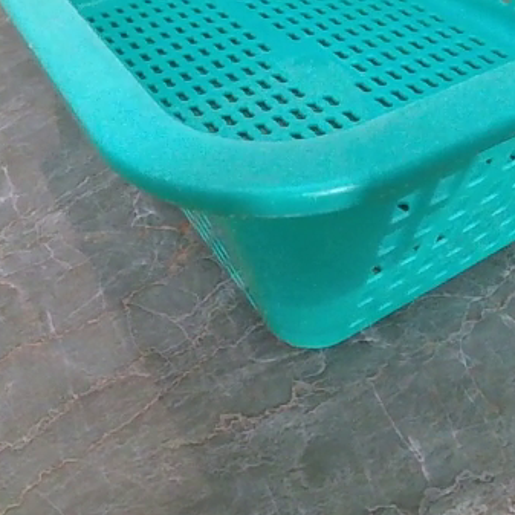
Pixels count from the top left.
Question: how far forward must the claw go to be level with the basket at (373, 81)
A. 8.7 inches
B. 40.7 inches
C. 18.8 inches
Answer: A.

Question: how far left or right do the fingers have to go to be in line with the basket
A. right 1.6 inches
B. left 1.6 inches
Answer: A.

